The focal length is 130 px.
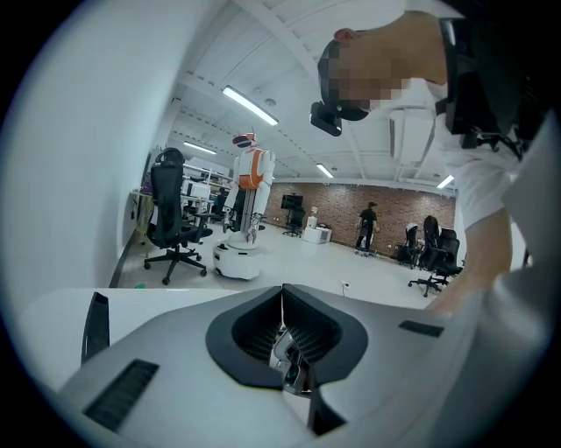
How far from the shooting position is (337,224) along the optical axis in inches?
187.05

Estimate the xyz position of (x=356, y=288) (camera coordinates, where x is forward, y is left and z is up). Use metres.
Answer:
(1.498, -0.968, -0.879)

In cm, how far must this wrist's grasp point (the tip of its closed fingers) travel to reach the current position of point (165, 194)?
128.8

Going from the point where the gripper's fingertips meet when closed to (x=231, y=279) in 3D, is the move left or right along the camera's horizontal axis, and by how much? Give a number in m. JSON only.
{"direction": "left", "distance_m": 0.530}

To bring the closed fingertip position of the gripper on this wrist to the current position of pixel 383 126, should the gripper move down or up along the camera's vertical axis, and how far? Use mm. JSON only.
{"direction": "up", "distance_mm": 1940}

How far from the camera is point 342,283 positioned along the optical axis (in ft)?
5.221

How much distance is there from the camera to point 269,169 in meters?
1.191

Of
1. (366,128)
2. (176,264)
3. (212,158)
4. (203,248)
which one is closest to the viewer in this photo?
(176,264)

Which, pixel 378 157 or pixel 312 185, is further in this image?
pixel 312 185

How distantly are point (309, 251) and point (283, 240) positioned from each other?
0.938 metres

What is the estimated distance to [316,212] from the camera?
523.1cm

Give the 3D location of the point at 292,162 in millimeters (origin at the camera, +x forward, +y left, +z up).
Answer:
(4969, -389, 2357)

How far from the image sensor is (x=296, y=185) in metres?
5.778

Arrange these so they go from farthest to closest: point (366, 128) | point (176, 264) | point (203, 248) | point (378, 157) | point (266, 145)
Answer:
point (266, 145) > point (378, 157) > point (366, 128) > point (203, 248) > point (176, 264)

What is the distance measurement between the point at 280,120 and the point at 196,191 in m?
2.405

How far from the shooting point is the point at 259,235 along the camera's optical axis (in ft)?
12.065

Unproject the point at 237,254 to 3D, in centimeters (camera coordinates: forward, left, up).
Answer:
(118.1, 41.5, -30.5)

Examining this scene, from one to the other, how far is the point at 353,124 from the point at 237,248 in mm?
3115

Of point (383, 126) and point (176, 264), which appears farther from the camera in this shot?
point (383, 126)

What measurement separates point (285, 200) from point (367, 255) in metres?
3.773

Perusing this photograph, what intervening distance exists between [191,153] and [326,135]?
200.74 inches

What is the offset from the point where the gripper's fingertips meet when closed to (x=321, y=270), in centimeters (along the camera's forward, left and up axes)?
(185.0, -60.0, -72.1)

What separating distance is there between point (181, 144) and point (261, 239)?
464.7 cm

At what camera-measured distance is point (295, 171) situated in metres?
5.597

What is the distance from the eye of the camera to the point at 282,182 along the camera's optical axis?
19.779ft

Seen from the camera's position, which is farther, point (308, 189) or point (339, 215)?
point (308, 189)

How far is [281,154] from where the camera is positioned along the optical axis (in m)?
4.506
